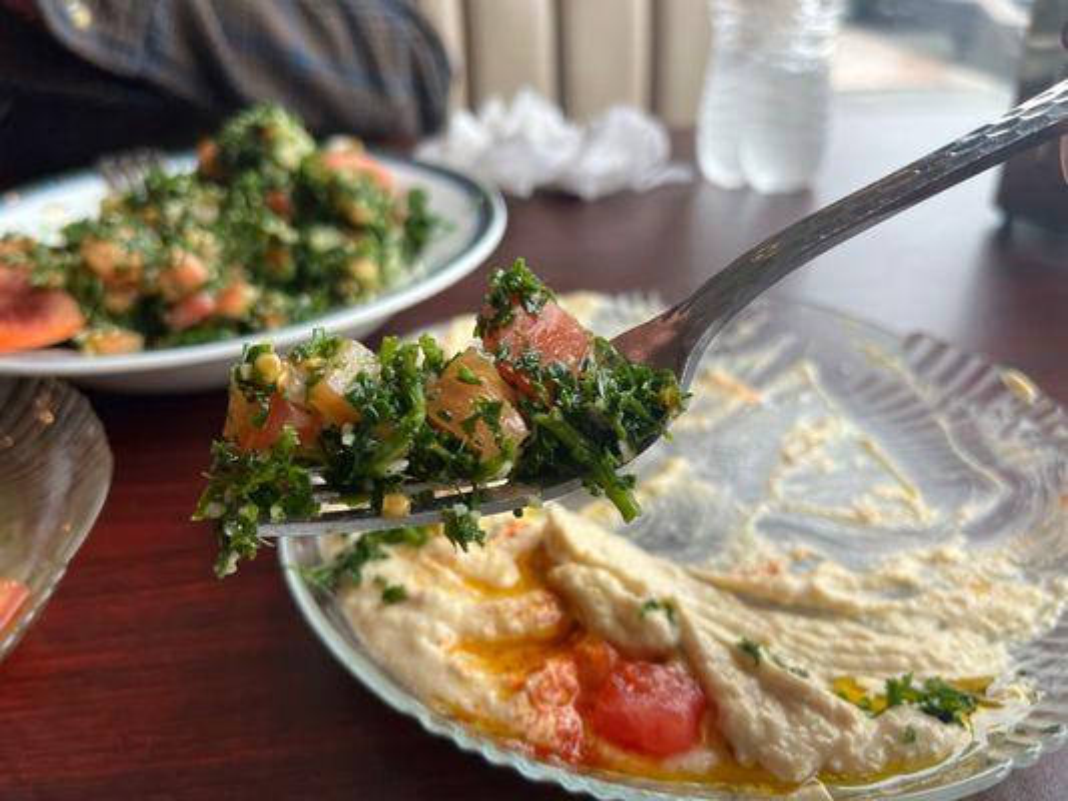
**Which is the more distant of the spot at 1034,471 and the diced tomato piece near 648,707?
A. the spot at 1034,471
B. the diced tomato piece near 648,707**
A

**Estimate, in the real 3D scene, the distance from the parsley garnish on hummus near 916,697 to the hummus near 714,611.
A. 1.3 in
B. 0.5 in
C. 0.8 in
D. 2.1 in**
D

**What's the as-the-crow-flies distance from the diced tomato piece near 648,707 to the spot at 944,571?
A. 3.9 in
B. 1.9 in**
A

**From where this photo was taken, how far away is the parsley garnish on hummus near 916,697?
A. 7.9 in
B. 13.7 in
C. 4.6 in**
B

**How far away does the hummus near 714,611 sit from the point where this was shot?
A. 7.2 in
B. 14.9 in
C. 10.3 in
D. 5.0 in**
B

